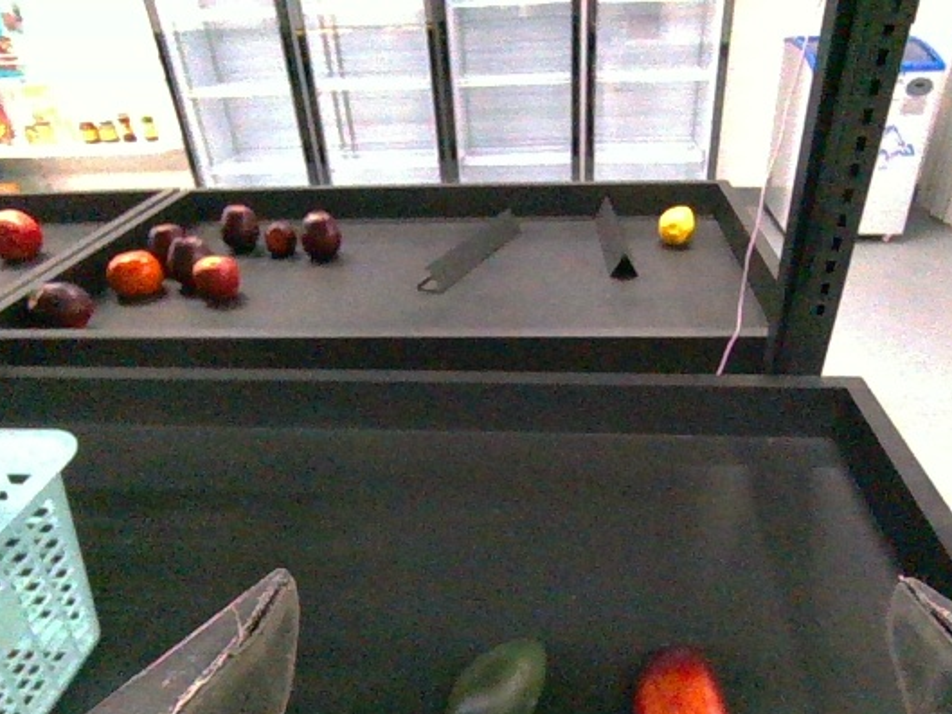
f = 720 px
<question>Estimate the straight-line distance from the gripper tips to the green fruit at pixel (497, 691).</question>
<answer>43.3 centimeters</answer>
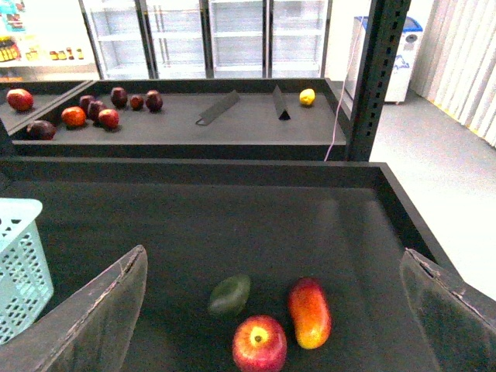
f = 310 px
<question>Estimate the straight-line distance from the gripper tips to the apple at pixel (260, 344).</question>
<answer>37.4 centimeters</answer>
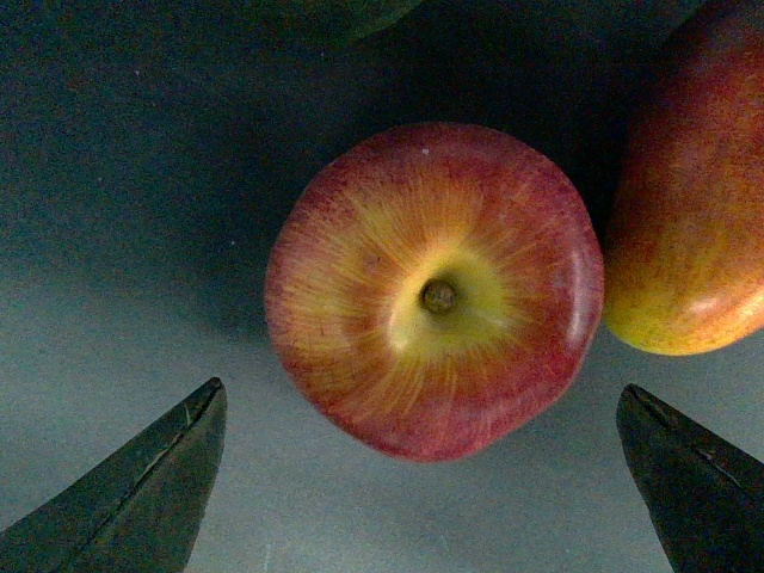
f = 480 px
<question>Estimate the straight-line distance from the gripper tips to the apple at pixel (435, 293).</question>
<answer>2.3 centimeters</answer>
